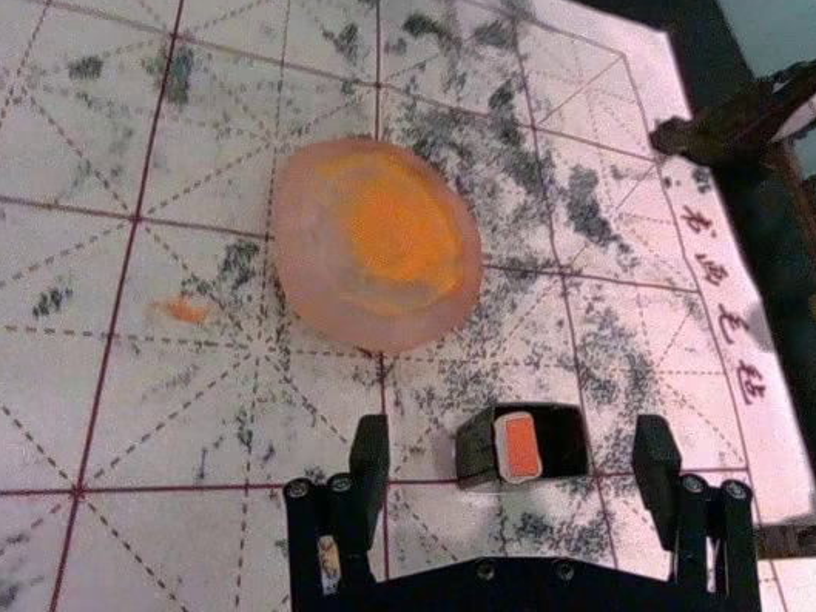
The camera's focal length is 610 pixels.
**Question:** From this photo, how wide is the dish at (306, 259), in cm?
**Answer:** 9.2 centimeters

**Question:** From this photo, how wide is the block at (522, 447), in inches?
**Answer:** Somewhere near 0.5 inches.

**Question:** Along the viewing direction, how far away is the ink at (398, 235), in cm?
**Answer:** It's 26.9 centimeters away.

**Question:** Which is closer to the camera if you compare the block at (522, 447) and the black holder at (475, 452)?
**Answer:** The block is nearer the lens.

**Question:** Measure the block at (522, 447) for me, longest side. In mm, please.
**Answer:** It's 20 millimeters long.

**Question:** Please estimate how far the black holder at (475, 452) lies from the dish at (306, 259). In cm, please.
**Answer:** Straight line: 10.2 centimeters.

